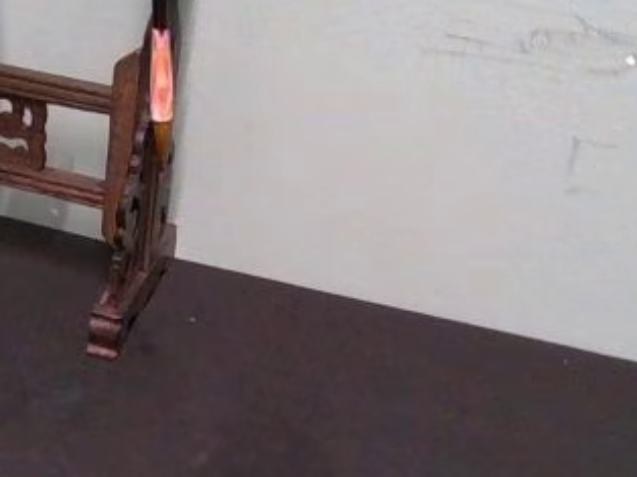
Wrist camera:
point column 7, row 84 camera range: 0.346 meters
estimated depth of point column 394, row 427: 0.340 meters
point column 278, row 169 z-depth: 0.401 meters
camera depth of point column 524, row 45: 0.361 meters
depth at point column 382, row 82: 0.376 meters
point column 623, row 323 camera range: 0.411 meters
Euclidean point column 394, row 427–point column 524, row 45: 0.174 meters
